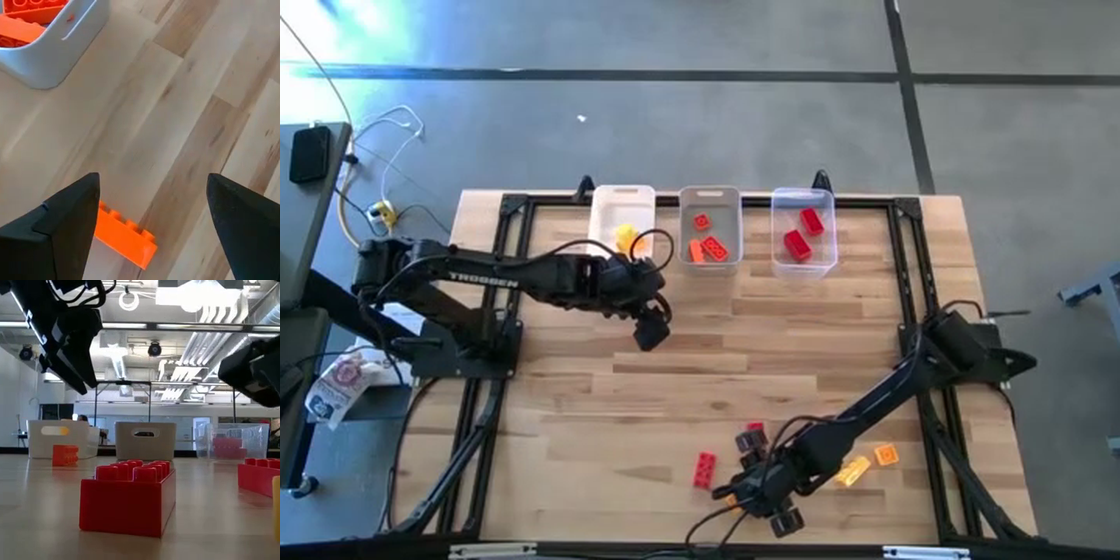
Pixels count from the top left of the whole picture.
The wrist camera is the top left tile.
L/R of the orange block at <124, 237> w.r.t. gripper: left
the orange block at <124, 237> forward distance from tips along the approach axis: 5.9 centimeters
